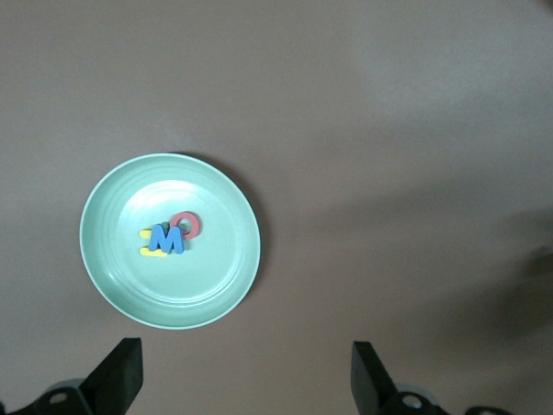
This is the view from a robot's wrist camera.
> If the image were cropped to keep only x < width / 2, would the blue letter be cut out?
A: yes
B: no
B: no
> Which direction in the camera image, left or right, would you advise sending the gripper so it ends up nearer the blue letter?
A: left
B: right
A: left
